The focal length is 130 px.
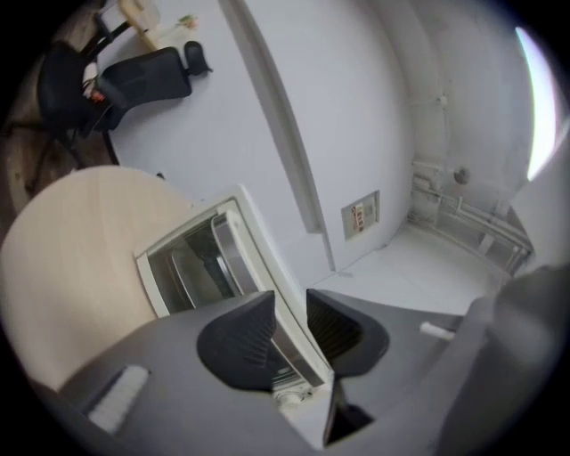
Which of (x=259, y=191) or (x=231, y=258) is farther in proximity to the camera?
(x=259, y=191)

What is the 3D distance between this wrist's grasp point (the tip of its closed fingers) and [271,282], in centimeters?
6.9

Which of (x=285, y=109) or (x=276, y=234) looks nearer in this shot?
(x=285, y=109)

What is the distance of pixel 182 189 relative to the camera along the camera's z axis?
0.839 m

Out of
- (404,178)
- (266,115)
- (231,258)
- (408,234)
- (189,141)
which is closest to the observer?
(231,258)

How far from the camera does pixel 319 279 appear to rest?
161.6cm

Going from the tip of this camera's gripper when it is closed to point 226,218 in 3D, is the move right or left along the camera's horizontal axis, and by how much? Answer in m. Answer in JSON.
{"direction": "left", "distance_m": 0.078}

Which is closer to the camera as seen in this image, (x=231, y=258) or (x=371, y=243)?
(x=231, y=258)

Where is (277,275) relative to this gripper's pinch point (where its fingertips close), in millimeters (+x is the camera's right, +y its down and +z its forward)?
(-21, 10, 60)

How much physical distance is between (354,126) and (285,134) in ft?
1.934

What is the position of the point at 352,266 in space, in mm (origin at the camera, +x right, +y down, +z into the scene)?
(860, 522, 1636)

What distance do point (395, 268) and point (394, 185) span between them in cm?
103.0

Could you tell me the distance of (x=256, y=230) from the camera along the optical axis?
0.179 metres

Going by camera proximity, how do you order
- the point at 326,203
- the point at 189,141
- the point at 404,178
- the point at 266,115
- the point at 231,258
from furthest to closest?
1. the point at 404,178
2. the point at 326,203
3. the point at 266,115
4. the point at 189,141
5. the point at 231,258

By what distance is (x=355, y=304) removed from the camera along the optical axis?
0.241 ft

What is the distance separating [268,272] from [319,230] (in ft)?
4.085

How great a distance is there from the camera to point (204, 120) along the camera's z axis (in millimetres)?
691

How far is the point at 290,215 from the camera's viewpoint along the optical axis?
122.1 cm

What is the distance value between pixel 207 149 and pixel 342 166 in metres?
1.050

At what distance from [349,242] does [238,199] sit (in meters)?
1.515

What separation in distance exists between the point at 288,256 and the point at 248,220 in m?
1.178

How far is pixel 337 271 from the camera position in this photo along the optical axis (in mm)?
1603

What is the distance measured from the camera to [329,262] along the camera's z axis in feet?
5.071

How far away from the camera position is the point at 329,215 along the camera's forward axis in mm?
1199

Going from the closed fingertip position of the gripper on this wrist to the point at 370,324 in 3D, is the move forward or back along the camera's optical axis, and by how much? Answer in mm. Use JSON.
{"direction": "back", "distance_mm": 59}

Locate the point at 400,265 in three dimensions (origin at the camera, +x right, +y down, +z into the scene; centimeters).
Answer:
(143.9, 49.1, 137.7)

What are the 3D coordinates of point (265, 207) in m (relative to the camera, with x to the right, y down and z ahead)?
(-0.179, -0.164, 1.117)
